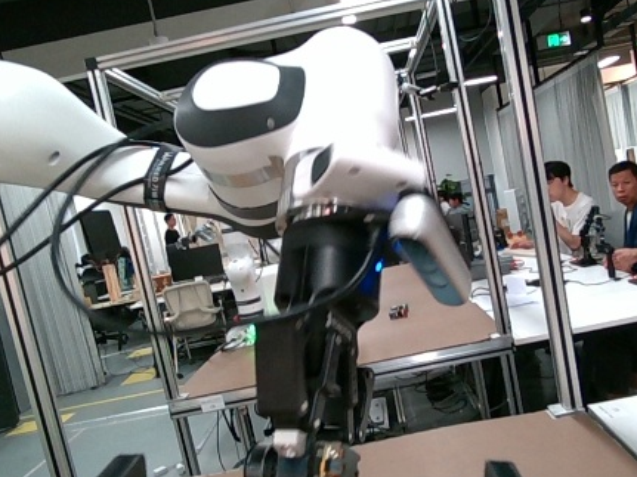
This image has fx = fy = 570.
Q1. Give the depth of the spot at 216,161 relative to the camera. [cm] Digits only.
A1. 44.1

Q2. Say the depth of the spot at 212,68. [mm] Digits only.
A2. 464

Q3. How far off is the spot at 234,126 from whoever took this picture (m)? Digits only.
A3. 0.428

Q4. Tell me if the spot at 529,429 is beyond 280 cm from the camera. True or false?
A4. false

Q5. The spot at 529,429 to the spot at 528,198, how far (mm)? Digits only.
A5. 497

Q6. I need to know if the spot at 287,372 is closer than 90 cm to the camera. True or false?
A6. true

